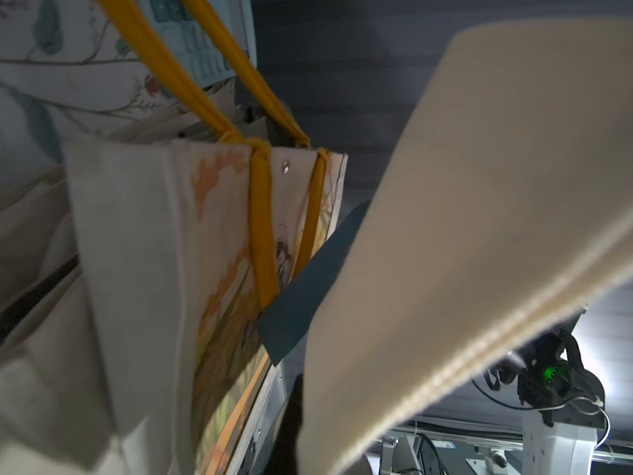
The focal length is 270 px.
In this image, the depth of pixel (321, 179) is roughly 31 cm.
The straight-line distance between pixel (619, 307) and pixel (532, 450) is 36 cm.
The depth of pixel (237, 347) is 19 cm.
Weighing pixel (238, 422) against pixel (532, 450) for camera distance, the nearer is pixel (238, 422).
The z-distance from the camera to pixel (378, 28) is 37 cm.
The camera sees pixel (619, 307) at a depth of 51 cm.
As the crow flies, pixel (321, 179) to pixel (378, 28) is 23 cm.
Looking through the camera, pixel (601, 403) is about 31 cm away.
